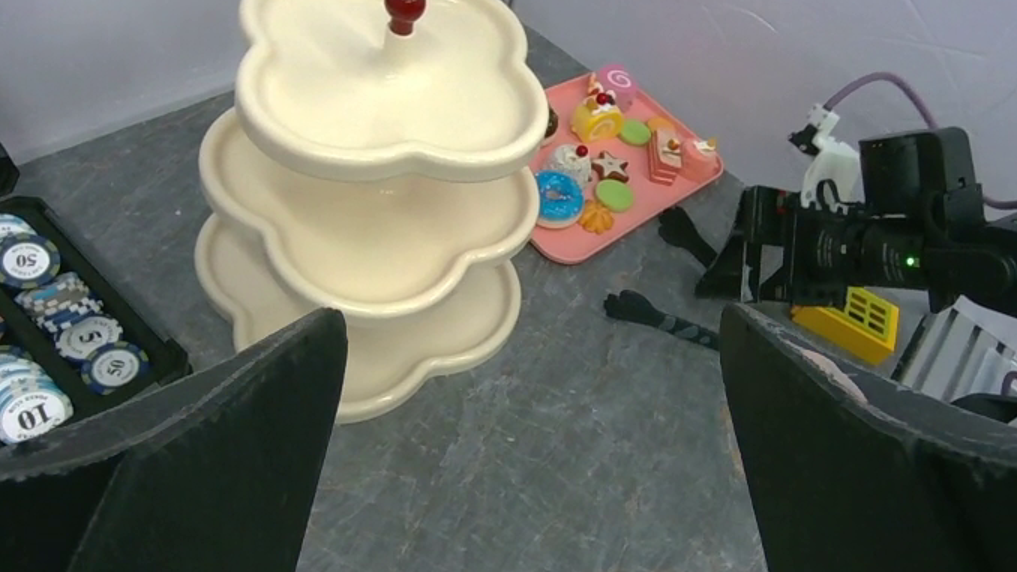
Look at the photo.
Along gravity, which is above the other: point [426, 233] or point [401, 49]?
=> Point [401, 49]
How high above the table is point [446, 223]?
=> Approximately 0.127 m
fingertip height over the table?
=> Approximately 0.370 m
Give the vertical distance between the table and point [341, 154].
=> Approximately 0.245 m
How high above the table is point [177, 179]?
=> Approximately 0.000 m
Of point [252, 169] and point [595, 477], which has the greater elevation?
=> Point [252, 169]
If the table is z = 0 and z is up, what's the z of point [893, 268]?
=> Approximately 0.186 m
